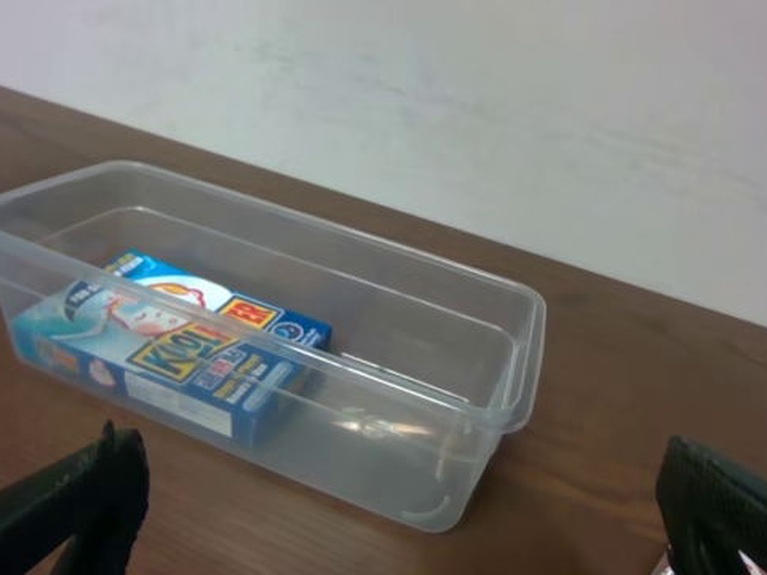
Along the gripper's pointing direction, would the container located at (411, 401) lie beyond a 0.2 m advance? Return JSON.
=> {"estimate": false}
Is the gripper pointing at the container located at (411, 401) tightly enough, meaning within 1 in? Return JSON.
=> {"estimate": false}
